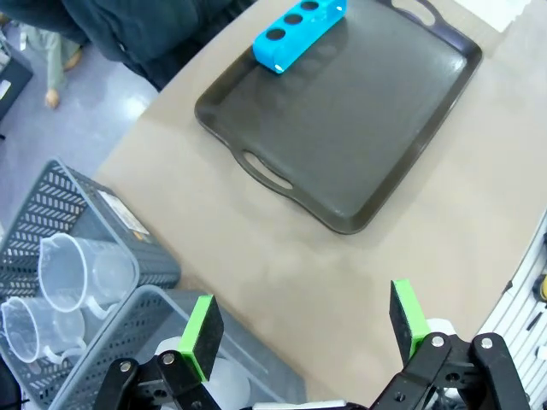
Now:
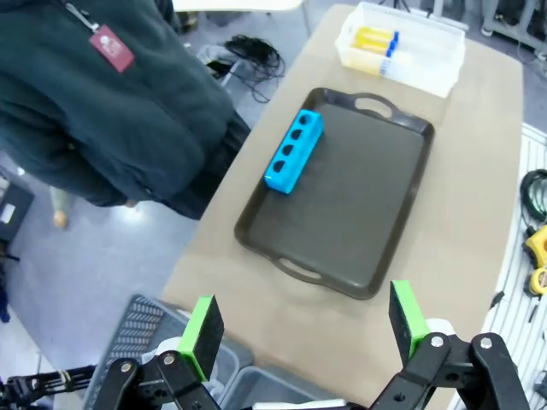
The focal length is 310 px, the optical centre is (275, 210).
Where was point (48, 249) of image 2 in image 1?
[34, 129]
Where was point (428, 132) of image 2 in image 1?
[474, 56]
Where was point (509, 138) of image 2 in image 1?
out of view
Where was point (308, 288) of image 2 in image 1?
[274, 199]
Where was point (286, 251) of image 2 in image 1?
[258, 146]
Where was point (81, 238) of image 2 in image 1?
[68, 120]
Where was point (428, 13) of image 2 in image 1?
out of view
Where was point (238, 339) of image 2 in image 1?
[167, 247]
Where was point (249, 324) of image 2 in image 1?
[186, 229]
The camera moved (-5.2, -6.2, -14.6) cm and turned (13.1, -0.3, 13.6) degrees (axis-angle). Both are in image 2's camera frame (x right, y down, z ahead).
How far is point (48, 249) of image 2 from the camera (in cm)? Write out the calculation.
In image 1: (34, 129)
Lens distortion: too large to triangulate
Depth ~ 189.5 cm
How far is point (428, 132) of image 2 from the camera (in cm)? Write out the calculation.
In image 1: (474, 56)
Lens distortion: too large to triangulate
Depth ~ 58.1 cm
